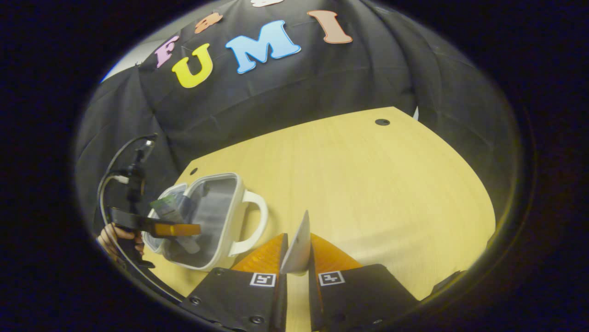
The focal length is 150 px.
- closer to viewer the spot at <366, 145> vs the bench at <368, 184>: the bench at <368, 184>
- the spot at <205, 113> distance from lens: 0.713 metres
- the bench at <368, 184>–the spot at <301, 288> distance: 0.274 metres
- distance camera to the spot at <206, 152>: 0.916 metres
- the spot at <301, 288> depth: 0.187 metres
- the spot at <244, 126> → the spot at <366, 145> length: 0.655 metres
